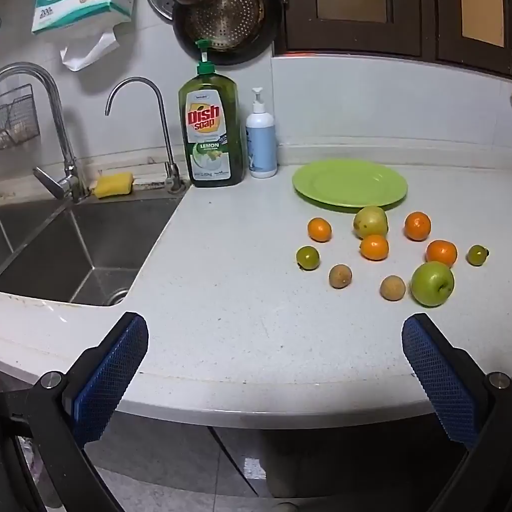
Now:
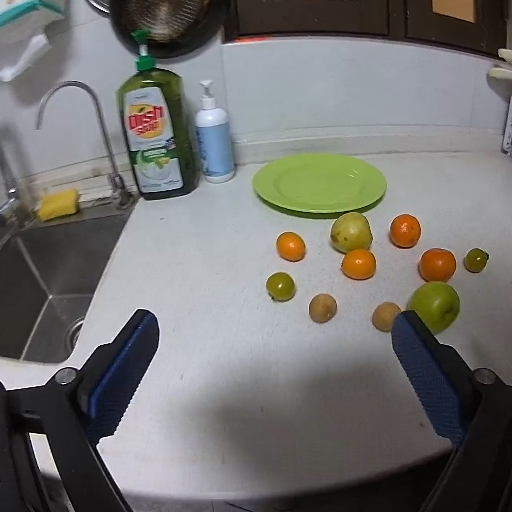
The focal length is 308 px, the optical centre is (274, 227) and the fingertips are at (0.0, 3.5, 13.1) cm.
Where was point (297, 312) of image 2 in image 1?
[319, 278]
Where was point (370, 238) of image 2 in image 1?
[387, 228]
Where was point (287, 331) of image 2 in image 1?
[309, 293]
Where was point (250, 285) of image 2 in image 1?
[282, 256]
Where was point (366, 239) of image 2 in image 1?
[382, 228]
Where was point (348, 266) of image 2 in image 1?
[365, 248]
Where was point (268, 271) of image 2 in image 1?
[299, 246]
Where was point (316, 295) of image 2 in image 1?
[336, 266]
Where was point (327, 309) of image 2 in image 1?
[343, 277]
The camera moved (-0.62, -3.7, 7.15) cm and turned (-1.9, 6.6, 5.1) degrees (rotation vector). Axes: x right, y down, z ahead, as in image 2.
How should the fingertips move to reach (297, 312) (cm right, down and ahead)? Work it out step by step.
Same point in image 1: (319, 278)
Lens distortion: small
Corrected for the turn = (319, 278) rotated by (1.9, -6.6, -5.1) degrees = (287, 265)
Disparity in y = 265 - 312 = -47 px
Pixels from centre = 265 - 227 = 38 px
Depth = (focal length × move down - pixels from centre × move ahead) / disparity = (308 × (-3.7) - 38 × 7.15) / (-47) = (-1139.6 - 271.7) / (-47) = -1411.3 / (-47) = 30.0 cm
Right of the camera ≈ 2.3 cm
Down from the camera ≈ 8.5 cm
Offset = (right, down, depth) - fingertips = (2.3, 8.5, 30.0) - (0.0, 3.5, 13.1) = (2.3, 5.0, 16.9) cm
Between the fingers? no
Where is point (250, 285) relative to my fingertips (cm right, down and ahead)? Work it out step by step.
Same point in image 1: (282, 256)
Lens distortion: small
Corrected for the turn = (282, 256) rotated by (1.9, -6.6, -5.1) degrees = (249, 247)
Disparity in y = 247 - 285 = -38 px
Pixels from centre = 247 - 227 = 20 px
Depth = (focal length × move down - pixels from centre × move ahead) / disparity = (308 × (-3.7) - 20 × 7.15) / (-38) = (-1139.6 - 143) / (-38) = -1282.6 / (-38) = 33.8 cm
Right of the camera ≈ -2.7 cm
Down from the camera ≈ 6.5 cm
Offset = (right, down, depth) - fingertips = (-2.7, 6.5, 33.8) - (0.0, 3.5, 13.1) = (-2.7, 3.0, 20.7) cm
Between the fingers? no
